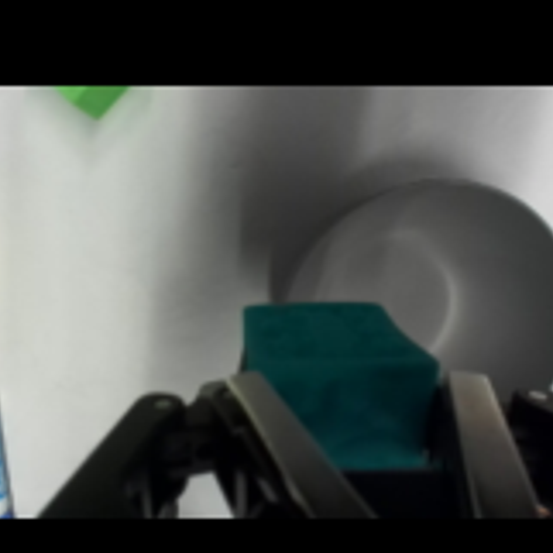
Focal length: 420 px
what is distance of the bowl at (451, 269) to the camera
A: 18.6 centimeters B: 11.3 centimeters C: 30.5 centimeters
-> C
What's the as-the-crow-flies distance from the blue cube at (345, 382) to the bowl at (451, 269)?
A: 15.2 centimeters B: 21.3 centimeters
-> B
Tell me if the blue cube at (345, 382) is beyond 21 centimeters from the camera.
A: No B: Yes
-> A
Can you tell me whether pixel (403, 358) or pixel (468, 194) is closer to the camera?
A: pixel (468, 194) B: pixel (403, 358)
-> B
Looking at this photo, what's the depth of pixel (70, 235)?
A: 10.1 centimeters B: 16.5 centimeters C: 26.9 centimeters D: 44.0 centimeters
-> C
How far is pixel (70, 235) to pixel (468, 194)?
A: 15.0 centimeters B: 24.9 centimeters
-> B
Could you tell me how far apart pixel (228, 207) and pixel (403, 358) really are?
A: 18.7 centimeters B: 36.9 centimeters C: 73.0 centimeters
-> A
